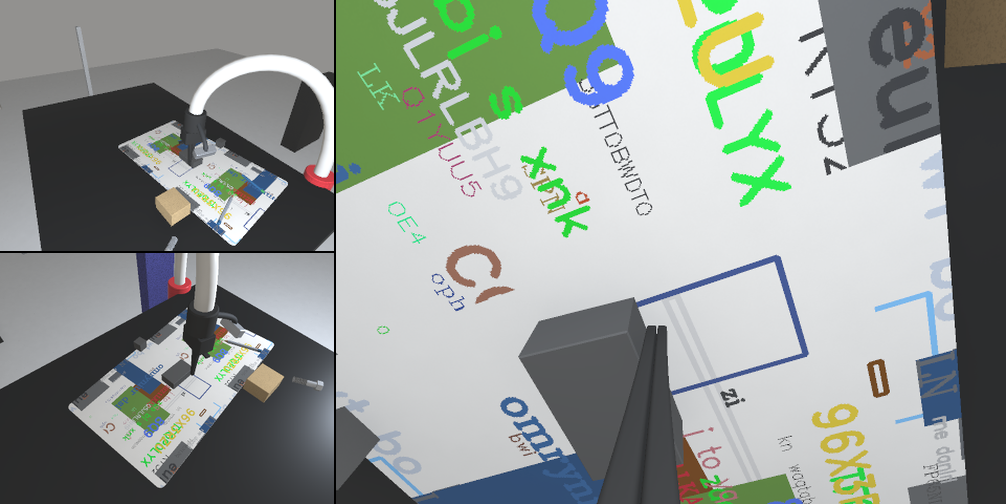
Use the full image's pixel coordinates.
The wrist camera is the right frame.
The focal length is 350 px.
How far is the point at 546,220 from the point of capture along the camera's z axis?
14.2 cm

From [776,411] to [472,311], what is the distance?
15.8 centimetres

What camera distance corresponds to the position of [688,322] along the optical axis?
0.16 meters

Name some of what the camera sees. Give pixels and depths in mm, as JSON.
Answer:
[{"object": "block", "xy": [592, 377], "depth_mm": 144}]

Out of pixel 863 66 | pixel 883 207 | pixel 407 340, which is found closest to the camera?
pixel 863 66

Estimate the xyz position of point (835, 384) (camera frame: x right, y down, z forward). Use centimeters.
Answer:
(8.3, 6.7, 17.8)

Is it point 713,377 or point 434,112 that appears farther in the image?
point 713,377

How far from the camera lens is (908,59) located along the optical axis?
0.12 m

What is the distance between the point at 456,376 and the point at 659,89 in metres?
0.17

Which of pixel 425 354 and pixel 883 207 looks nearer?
pixel 883 207

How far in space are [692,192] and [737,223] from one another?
0.02 meters

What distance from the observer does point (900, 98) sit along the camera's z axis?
12.3 cm

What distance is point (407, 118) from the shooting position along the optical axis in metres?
0.13

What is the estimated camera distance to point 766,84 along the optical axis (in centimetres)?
12.1

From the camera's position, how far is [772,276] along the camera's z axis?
15.2 centimetres

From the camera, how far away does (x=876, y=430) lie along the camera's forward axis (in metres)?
0.19

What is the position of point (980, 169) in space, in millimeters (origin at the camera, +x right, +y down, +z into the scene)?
(119, -32, 135)
